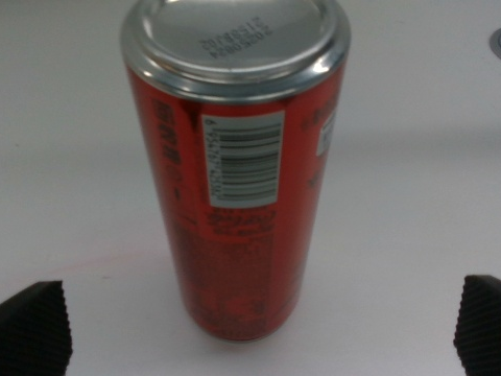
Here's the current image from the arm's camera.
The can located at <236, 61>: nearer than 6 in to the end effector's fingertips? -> Yep.
